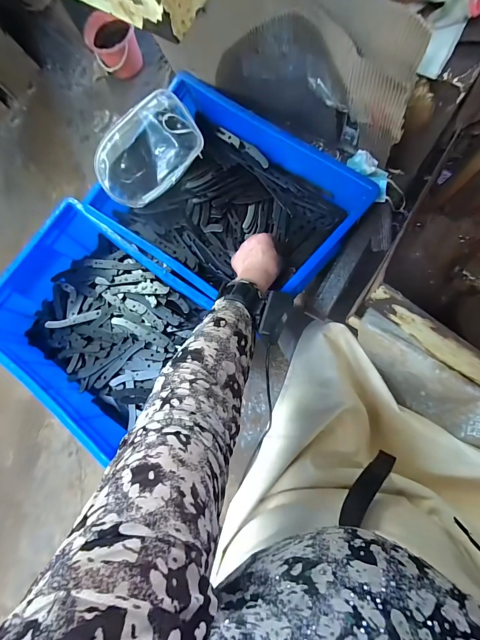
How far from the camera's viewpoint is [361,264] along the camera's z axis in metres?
0.529

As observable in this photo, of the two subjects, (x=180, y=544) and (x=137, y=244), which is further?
(x=137, y=244)

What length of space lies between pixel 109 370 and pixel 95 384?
35mm

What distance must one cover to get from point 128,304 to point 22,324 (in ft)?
0.767

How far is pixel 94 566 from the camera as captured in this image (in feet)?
0.509

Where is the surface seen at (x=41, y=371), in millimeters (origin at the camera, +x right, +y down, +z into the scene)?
(-377, 98, 619)

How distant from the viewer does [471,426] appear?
44.3 cm

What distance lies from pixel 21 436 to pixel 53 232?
119.1cm

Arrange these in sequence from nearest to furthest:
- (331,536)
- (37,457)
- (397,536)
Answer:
(331,536), (397,536), (37,457)

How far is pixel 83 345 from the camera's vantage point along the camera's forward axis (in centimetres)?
59.5

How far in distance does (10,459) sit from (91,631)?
1639 millimetres

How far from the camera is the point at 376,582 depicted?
0.187 meters

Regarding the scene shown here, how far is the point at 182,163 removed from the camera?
1.918 feet

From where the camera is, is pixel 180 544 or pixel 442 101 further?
pixel 442 101

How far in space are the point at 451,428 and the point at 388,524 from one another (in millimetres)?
211

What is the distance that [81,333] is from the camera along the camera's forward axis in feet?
1.985

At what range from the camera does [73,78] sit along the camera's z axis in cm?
168.8

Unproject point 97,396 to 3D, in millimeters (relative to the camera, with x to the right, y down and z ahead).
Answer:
(-252, 137, 573)

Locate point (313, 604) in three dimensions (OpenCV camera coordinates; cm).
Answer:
(4.3, 16.6, 17.9)

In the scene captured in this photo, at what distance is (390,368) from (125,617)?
50.1 cm

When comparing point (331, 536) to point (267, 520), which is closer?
point (331, 536)

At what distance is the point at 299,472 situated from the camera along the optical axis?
0.405 meters

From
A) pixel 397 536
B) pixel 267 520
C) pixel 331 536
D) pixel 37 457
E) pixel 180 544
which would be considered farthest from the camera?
pixel 37 457
